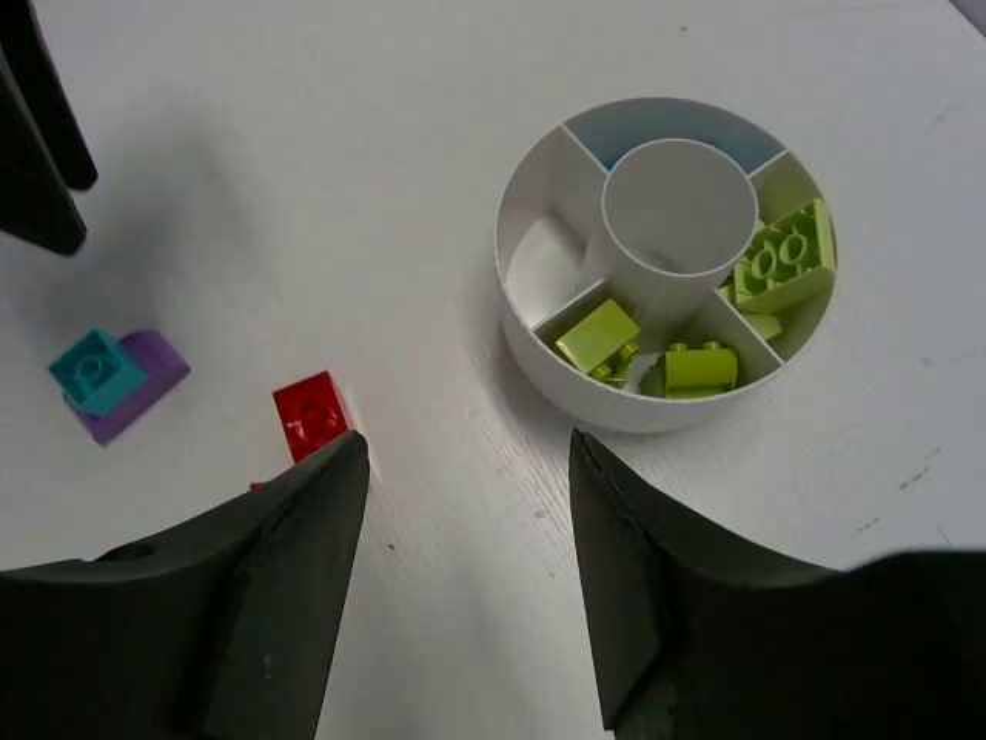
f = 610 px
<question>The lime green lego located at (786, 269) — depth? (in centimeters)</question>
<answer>I'd estimate 26.0 centimeters.</answer>
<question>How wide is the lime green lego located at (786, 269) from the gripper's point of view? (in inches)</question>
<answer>Approximately 1.8 inches.</answer>
